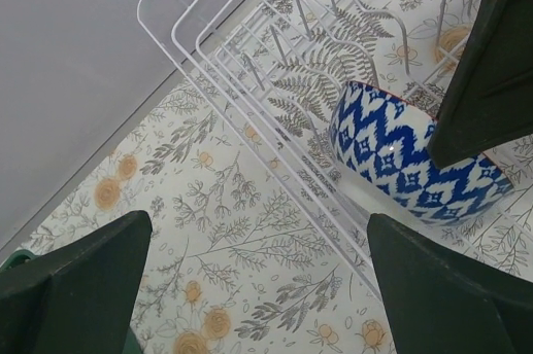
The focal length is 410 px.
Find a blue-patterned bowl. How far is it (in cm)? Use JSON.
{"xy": [380, 133], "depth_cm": 20.7}
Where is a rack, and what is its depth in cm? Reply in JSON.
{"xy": [241, 78], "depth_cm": 41.4}
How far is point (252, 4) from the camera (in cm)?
42.6
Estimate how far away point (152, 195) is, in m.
0.438
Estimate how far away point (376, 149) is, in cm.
21.0
